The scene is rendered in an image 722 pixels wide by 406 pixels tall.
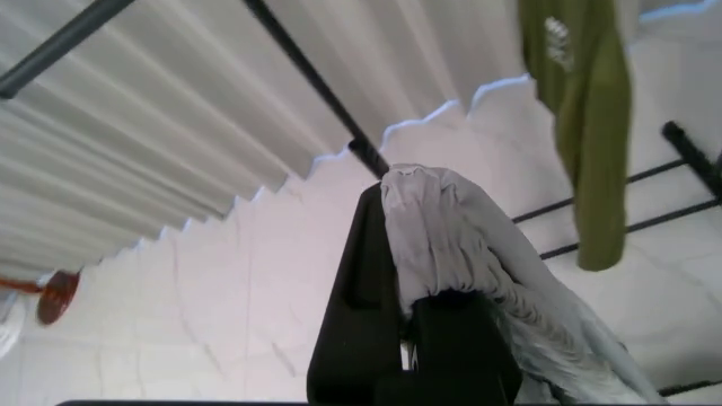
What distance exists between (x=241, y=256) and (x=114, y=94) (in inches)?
35.01

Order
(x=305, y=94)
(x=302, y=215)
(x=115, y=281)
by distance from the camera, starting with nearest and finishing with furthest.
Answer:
(x=305, y=94)
(x=302, y=215)
(x=115, y=281)

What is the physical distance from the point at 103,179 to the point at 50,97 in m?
0.496

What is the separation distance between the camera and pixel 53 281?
2595 mm

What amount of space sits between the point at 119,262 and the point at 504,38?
2482 mm

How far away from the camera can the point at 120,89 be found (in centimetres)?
123.1

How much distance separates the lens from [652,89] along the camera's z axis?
1.213 m

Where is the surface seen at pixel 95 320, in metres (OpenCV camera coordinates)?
(-1.580, 0.685, 2.157)

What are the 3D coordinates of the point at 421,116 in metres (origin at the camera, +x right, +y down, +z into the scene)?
(0.274, -0.396, 1.615)

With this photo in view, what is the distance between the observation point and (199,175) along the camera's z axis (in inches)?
67.74

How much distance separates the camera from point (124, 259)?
2.293m

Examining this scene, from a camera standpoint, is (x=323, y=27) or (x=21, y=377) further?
(x=21, y=377)

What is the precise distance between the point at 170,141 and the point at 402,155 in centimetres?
97.0

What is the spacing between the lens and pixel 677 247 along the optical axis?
1.007 meters

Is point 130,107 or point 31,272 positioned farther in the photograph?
point 31,272

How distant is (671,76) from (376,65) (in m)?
0.996

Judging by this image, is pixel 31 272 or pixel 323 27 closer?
pixel 323 27

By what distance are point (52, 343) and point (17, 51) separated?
200.6cm

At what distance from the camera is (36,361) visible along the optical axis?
89.07 inches

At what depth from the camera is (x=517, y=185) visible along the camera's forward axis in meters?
1.300

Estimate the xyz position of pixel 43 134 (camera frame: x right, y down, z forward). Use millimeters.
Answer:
(-1188, -270, 1351)

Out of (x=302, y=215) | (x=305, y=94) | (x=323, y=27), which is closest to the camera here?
(x=323, y=27)

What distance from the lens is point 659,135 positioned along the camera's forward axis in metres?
1.138
